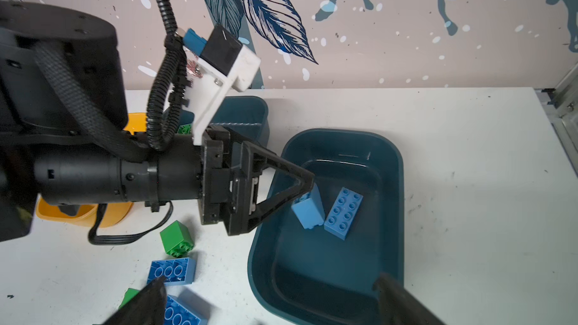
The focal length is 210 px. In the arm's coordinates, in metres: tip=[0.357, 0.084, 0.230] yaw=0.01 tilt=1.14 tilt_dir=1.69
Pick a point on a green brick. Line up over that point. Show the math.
Green brick: at (177, 241)
Spot straight below the gripper: (306, 317)
Gap right in the image ≈ -0.191 m
Gap up in the image ≈ 0.098 m
Image right, in the arm's axes = (cos(yaw), sin(yaw)) = (cos(0.01), sin(0.01)) = (1.000, 0.010)
Image up, in the arm's axes = (-sin(yaw), cos(yaw)) = (-0.010, 1.000)
Move = gap right × image right + gap up × image up = -0.191 × (1.000, 0.010) + 0.098 × (-0.010, 1.000) = (-0.192, 0.096) m
New position = tip + move = (0.357, 0.084) + (-0.192, 0.096) = (0.165, 0.180) m
Length of the move = √((-0.192)² + 0.096²) = 0.215 m
Lined up before moving (within 0.02 m)? 0.215 ≥ 0.02, so no
